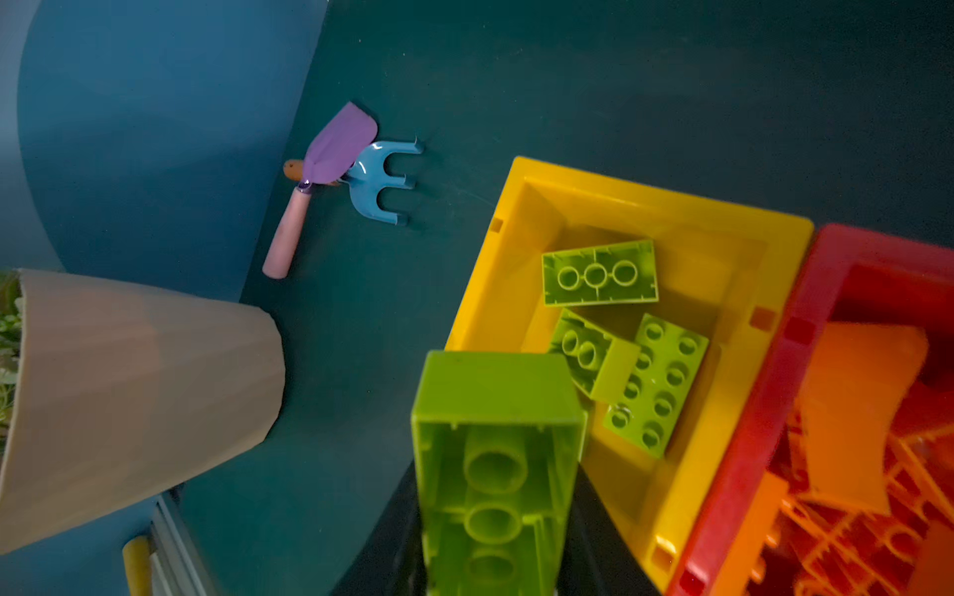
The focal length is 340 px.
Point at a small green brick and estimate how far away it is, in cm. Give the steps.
Pixel: (641, 418)
Edge pixels: (631, 442), (677, 326)
Size in pixels = sqrt((677 - 631)**2 + (442 - 326)**2) = 125 px
Real size ~ 6.1 cm
Depth = focal length * real size / size in pixels = 340 * 6.1 / 125 = 16.6 cm
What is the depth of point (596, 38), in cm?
24.4
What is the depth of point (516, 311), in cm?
19.9
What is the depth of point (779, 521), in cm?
14.2
